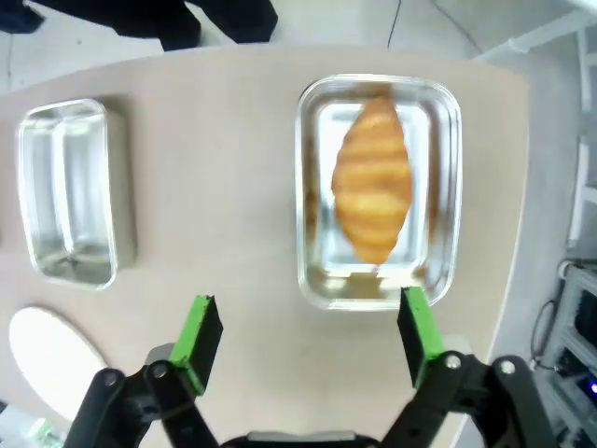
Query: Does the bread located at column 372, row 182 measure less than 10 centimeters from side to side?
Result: Yes.
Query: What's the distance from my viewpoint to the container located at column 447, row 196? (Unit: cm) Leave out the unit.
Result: 26.0
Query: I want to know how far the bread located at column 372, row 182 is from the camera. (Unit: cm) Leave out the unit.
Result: 25.6
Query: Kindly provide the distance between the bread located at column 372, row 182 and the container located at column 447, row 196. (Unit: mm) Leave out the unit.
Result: 66
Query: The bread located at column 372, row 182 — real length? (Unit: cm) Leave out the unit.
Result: 13.6
